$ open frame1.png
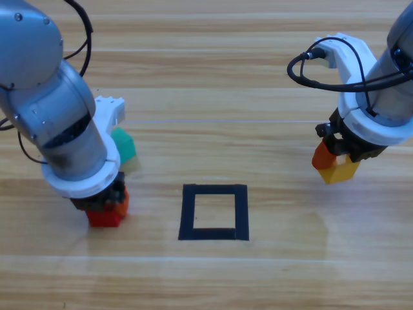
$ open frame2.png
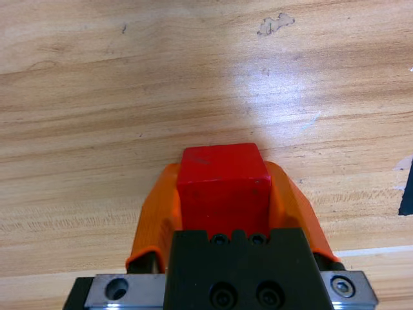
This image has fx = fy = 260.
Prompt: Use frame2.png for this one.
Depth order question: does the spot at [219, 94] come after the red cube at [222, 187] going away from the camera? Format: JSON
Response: {"estimate": true}

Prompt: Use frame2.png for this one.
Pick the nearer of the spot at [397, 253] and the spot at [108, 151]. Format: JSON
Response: {"estimate": "spot at [108, 151]"}

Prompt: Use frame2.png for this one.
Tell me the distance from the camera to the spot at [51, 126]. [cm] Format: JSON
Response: {"estimate_cm": 14.1}

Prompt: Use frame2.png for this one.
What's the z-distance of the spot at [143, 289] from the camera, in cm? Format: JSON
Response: {"estimate_cm": 7.3}

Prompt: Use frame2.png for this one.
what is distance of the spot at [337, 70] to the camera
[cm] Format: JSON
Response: {"estimate_cm": 12.6}

